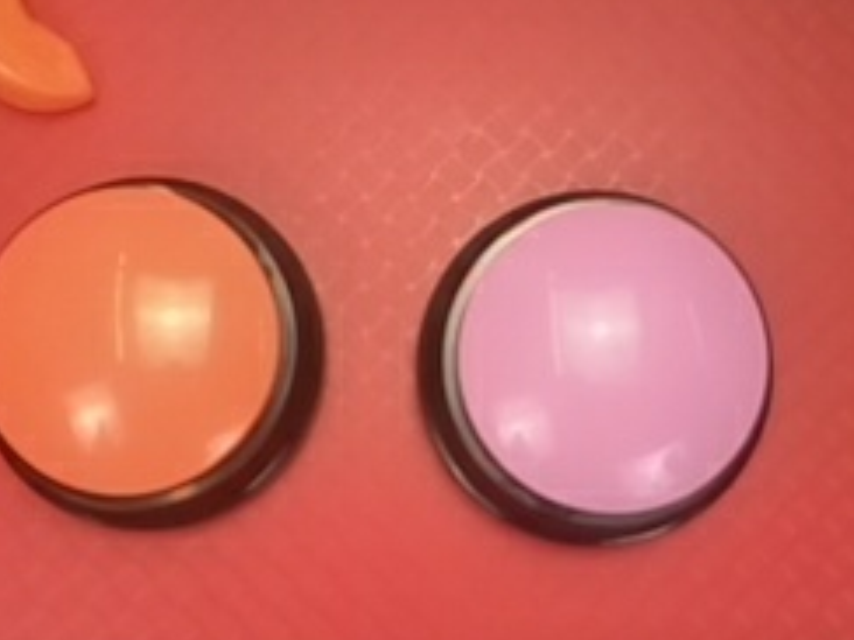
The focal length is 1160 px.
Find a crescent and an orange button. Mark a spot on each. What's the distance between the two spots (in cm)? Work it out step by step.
Crescent: pixel (12, 8), depth: about 29.1 cm
Orange button: pixel (138, 347), depth: about 26.6 cm
Offset across the image: about 9.7 cm
Depth offset = 29.1 - 26.6 = 2.5 cm
Distance = sqrt(offset across the image^2 + depth offset^2) = sqrt(9.7^2 + 2.5^2) = 10.0 cm
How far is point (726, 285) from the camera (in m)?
0.28
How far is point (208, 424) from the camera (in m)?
0.27
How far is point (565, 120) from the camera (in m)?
0.30
